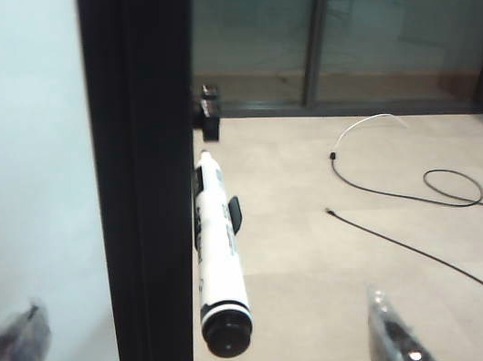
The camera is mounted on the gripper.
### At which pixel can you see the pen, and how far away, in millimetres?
column 218, row 263, 148 mm

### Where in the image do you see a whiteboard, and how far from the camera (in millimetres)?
column 11, row 115, 145 mm

